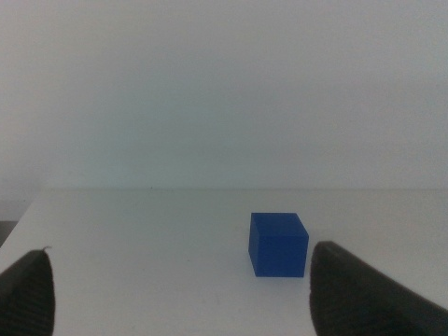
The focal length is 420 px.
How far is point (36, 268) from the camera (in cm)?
10.6
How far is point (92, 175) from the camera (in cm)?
64.9
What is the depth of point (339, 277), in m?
0.100
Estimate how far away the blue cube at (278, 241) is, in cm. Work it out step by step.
Actual size ≈ 6.9 cm
Endpoints: (277, 276), (279, 212)
Apparent size = √((279 − 277)² + (276 − 212)²) = 64 px
Depth = focal length × actual size / apparent size = 420 × 6.9 / 64 = 45.3 cm
